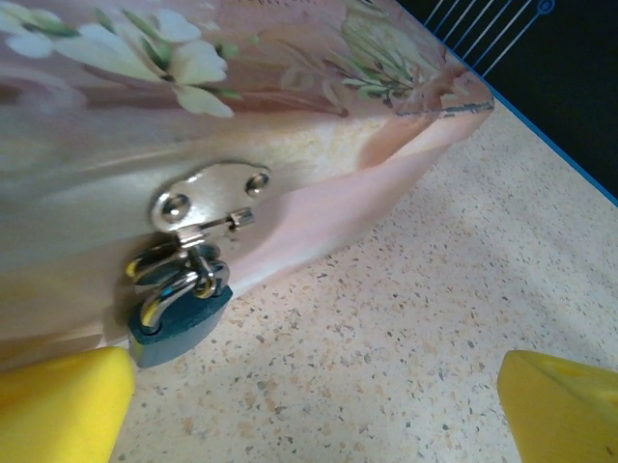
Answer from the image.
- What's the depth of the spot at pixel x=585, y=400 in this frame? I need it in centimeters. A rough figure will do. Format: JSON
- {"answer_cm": 7}
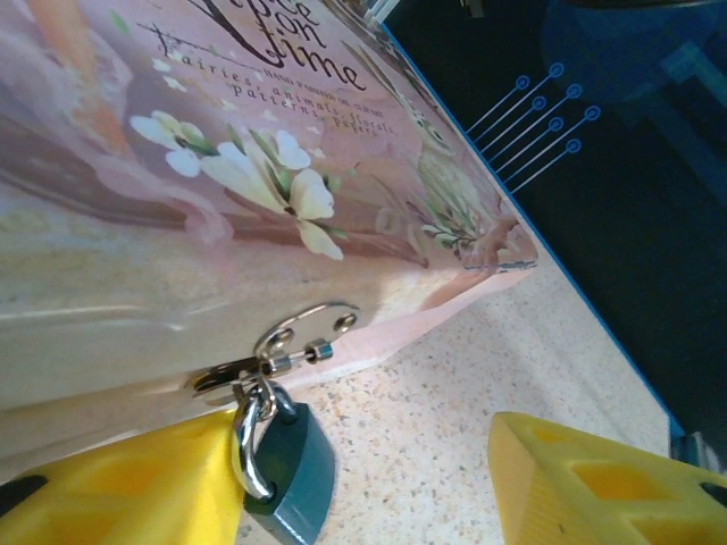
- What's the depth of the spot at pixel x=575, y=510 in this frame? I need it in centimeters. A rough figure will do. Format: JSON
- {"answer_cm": 6}
